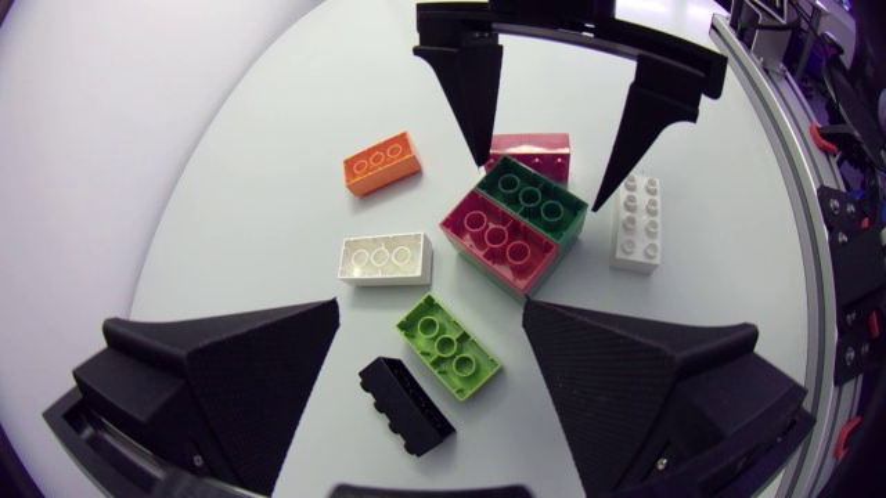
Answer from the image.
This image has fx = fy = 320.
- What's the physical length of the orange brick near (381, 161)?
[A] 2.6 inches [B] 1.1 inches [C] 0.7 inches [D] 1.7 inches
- A
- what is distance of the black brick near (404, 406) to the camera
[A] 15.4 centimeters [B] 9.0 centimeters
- A
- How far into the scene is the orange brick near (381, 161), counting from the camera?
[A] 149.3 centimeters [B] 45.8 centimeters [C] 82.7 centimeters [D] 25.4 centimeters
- D
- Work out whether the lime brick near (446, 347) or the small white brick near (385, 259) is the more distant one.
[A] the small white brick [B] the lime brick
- A
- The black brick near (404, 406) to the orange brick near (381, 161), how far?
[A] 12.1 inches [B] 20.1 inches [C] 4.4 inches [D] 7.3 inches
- D
